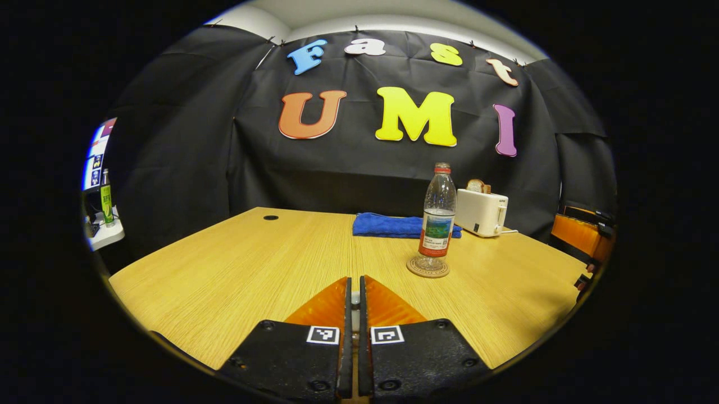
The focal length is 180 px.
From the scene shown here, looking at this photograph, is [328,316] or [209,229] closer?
[328,316]

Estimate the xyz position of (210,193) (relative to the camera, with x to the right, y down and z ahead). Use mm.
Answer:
(-668, -65, 616)

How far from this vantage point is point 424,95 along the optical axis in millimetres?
604

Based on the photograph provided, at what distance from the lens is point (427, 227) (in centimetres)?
29.9

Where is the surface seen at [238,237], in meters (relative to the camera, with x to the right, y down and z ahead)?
(-0.309, 0.092, 0.386)

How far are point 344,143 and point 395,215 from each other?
379 millimetres

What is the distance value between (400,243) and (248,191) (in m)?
0.71

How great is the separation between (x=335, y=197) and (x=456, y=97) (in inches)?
29.92

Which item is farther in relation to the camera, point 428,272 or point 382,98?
point 382,98

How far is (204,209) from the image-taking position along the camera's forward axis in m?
0.59

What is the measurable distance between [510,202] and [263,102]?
1309mm

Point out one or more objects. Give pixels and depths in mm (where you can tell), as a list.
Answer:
- round coaster (428, 269): 304 mm
- green bottle (106, 199)
- clear water bottle (438, 219)
- folded blue cloth (385, 224): 535 mm
- white toaster (480, 212): 478 mm

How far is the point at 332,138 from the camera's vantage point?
0.67 meters

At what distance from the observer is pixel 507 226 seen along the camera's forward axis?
0.64m

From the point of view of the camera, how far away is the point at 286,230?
485 millimetres

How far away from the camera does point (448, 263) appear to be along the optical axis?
33.1cm

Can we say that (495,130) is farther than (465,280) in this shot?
Yes

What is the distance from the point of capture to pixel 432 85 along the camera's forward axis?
59.1 centimetres
